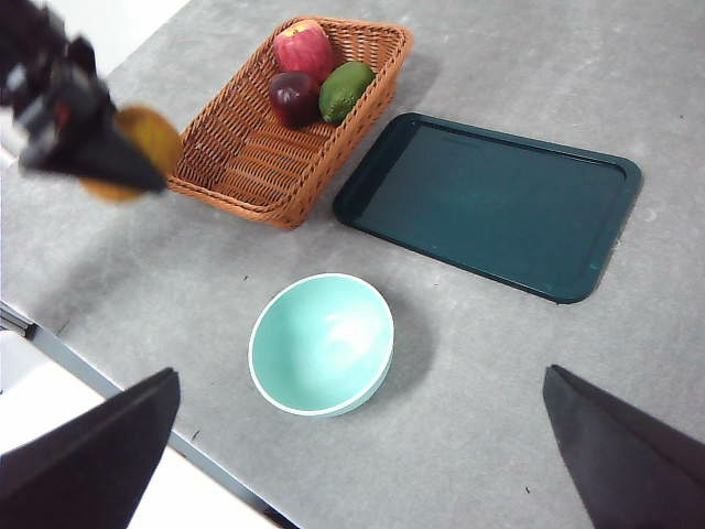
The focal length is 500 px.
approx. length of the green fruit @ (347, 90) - 7.7cm.
